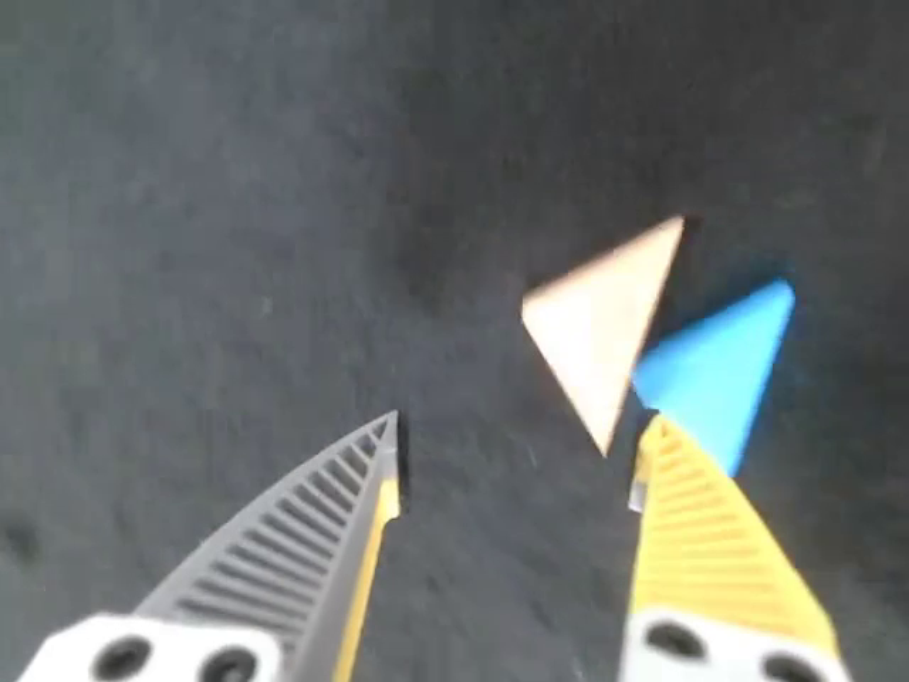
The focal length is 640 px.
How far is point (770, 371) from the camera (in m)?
0.131
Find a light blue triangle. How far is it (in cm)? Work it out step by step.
Location: (717, 365)
Opposite edges: (659, 344), (768, 382)
Apparent size = √((768 − 659)² + (382 − 344)²) = 115 px
Actual size ≈ 2.3 cm
Depth = focal length × actual size ÷ apparent size = 640 × 2.3 ÷ 115 = 12.8 cm
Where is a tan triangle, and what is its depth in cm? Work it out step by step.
Location: (602, 321)
Opposite edges: (525, 296), (645, 337)
Apparent size = √((645 − 525)² + (337 − 296)²) = 127 px
Actual size ≈ 2.6 cm
Depth = focal length × actual size ÷ apparent size = 640 × 2.6 ÷ 127 = 13.1 cm
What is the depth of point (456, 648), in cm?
16.7
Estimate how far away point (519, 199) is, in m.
0.130
